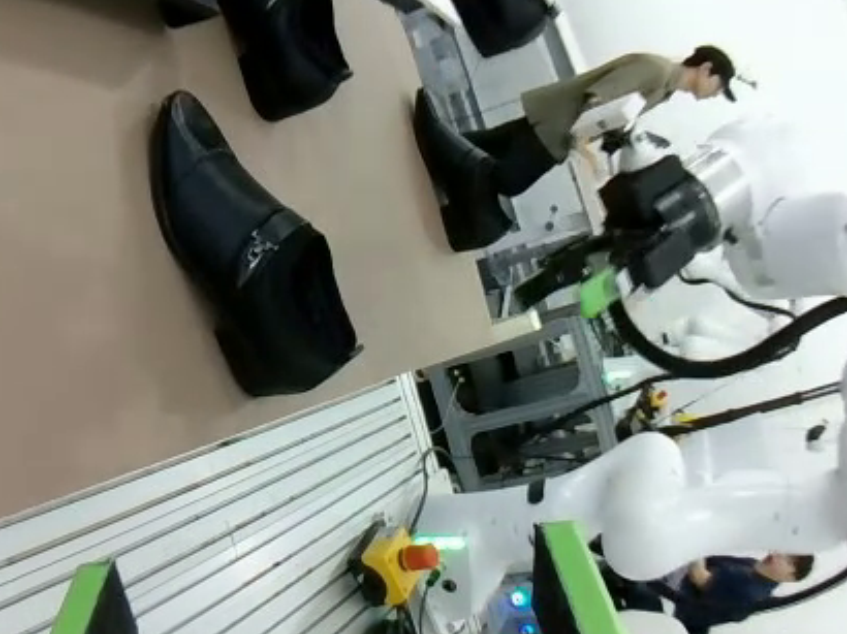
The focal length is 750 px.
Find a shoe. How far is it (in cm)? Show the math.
Position in the image: (259, 263)
Opposite edges: (170, 95), (319, 384)
Apparent size = √((319 − 170)² + (384 − 95)²) = 325 px
True size ≈ 26.9 cm
Distance from the camera = focal length × true size / apparent size = 750 × 26.9 / 325 = 62.1 cm
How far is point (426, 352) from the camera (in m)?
0.96
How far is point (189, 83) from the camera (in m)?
0.66
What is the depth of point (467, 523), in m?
1.03
